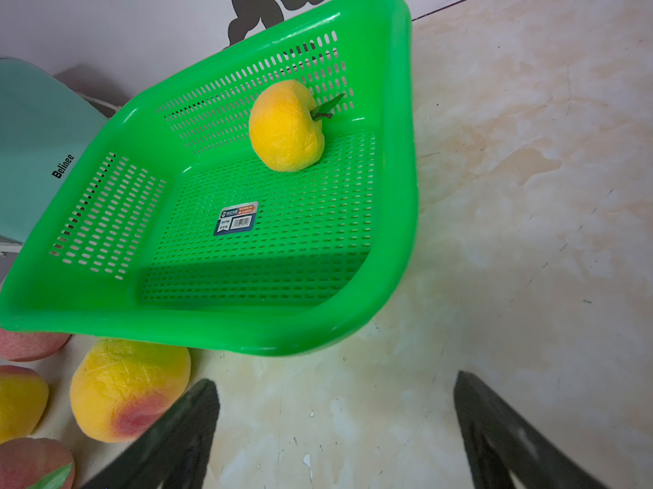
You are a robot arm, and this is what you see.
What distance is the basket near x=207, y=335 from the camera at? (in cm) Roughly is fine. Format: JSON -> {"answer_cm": 14}
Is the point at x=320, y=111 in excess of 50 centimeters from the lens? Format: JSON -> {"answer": false}
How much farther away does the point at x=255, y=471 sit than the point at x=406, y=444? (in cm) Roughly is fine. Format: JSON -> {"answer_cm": 3}
